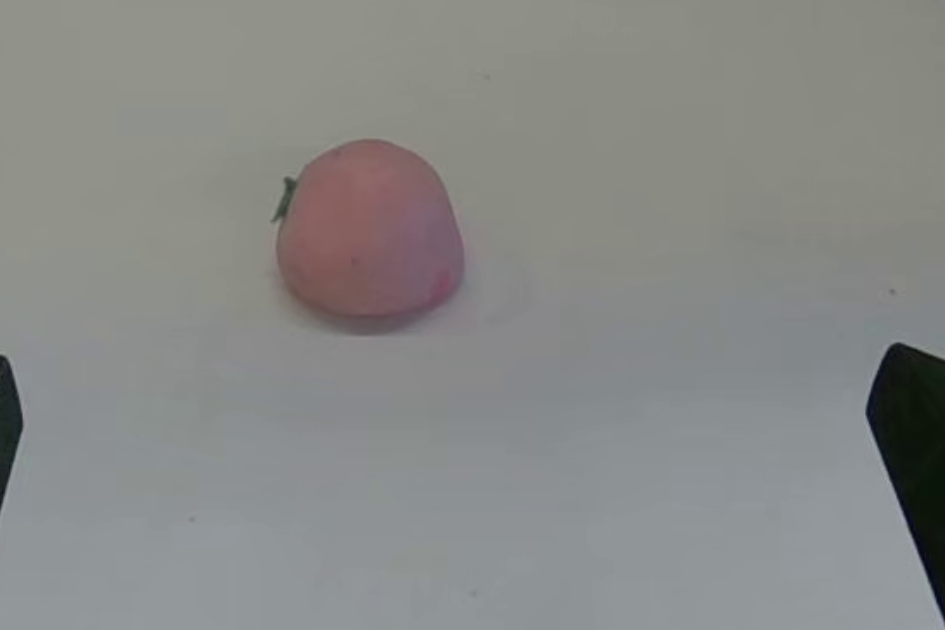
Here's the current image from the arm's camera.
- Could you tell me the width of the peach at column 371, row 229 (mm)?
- Close to 67 mm.
